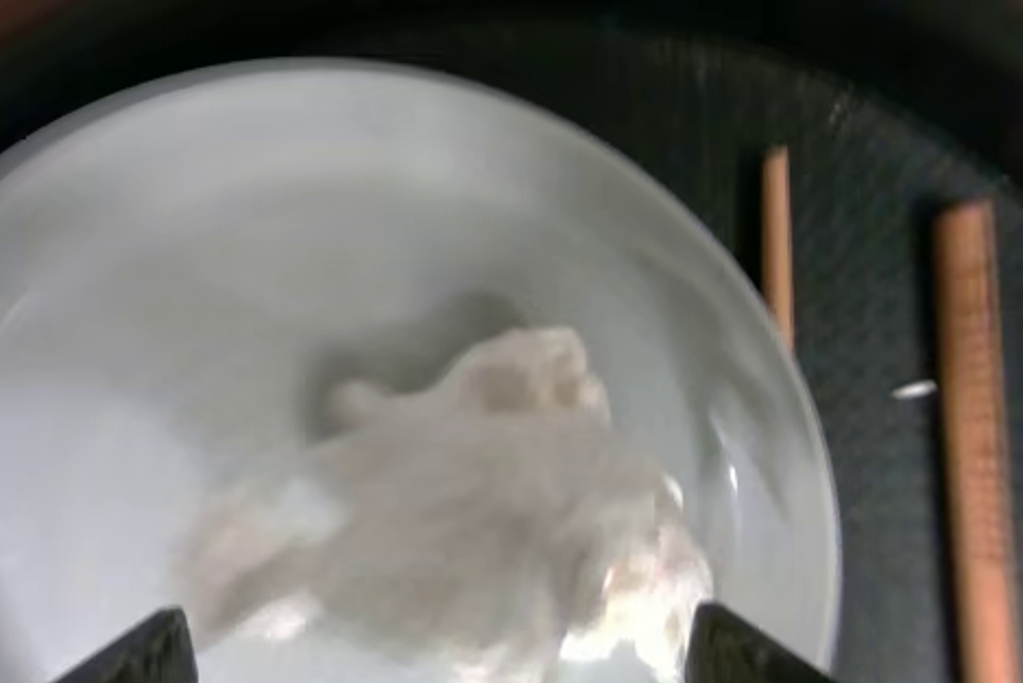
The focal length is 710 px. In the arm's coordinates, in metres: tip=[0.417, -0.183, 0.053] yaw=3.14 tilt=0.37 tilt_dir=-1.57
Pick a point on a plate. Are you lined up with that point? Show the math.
Plate: at (9, 352)
Going straight down, the gripper lands at: (443, 525)
Error right in the image: about -0.088 m
Error up in the image: about 0.037 m
Image right, in the arm's axes = (cos(yaw), sin(yaw)) = (cos(3.14), sin(3.14)) = (-1.000, 0.002)
Image up, in the arm's axes = (-sin(yaw), cos(yaw)) = (-0.002, -1.000)
Move = error right * image right + error up * image up = -0.088 * (-1.000, 0.002) + 0.037 * (-0.002, -1.000) = (0.088, -0.037) m
Goal = tip + move = (0.417, -0.183) + (0.088, -0.037) = (0.505, -0.220) m
Length of the move = sqrt(0.088^2 + (-0.037)^2) = 0.095 m
Lined up (within 0.02 m)? 0.095 >= 0.02, so no
